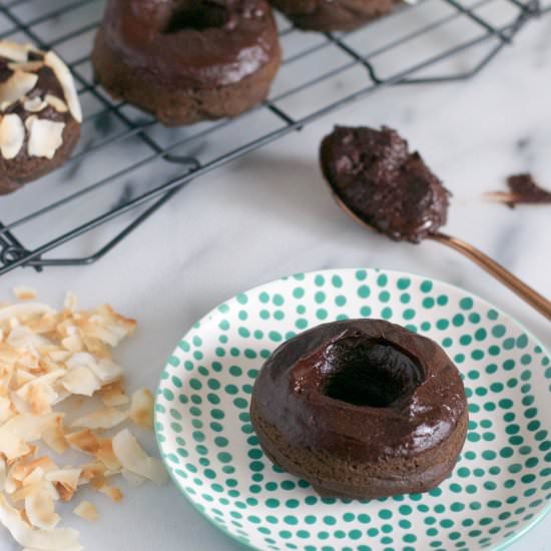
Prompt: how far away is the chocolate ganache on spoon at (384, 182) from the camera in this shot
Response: 62.0 cm

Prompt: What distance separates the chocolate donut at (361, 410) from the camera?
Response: 50.7 cm

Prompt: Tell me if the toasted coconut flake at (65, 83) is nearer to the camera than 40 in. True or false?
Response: true

